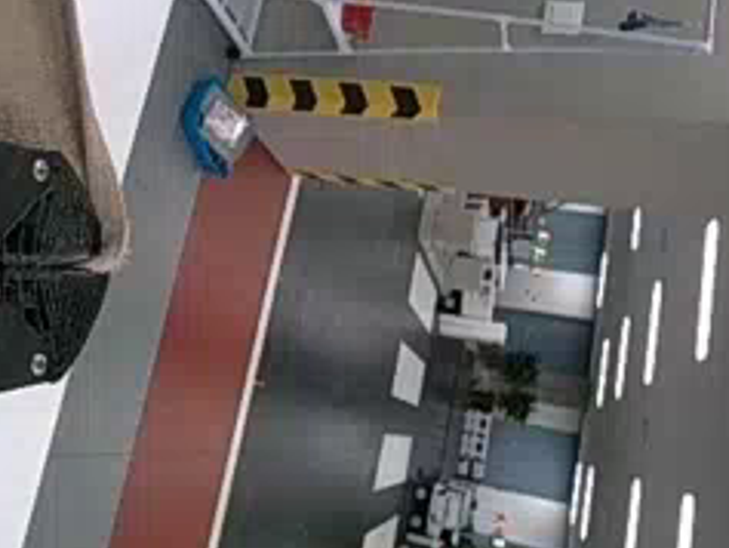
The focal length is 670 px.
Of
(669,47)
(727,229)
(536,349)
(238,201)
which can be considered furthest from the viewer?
(536,349)

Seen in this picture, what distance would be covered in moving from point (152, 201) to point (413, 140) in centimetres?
98.9

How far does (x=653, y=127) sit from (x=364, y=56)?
0.974m

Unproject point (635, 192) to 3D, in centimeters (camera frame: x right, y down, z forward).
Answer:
(103.9, -31.7, 262.5)

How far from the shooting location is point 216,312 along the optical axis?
268.2 cm

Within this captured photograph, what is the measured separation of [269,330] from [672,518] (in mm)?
4762

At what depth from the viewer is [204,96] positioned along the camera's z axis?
7.215 feet

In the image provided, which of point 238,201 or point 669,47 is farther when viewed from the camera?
point 238,201

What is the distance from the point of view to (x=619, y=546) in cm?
850.2

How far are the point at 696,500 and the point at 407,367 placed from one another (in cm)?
297.9

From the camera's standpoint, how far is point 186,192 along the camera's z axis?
7.532 feet

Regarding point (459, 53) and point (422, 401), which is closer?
point (459, 53)

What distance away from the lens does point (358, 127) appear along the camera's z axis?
2491 mm

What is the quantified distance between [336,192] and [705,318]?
3789mm

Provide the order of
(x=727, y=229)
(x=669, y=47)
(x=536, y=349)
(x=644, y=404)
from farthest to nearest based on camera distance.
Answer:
(x=536, y=349) → (x=644, y=404) → (x=727, y=229) → (x=669, y=47)

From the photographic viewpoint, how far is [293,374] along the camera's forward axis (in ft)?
12.288

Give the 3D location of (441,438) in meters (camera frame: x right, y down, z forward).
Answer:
(1.262, 2.750, 11.320)

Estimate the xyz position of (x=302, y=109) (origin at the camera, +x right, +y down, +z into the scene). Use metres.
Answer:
(-0.229, -0.602, 2.422)

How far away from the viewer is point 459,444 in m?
14.107

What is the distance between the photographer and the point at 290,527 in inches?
161.81

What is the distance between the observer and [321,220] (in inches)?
151.00

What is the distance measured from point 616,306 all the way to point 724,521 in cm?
696.8
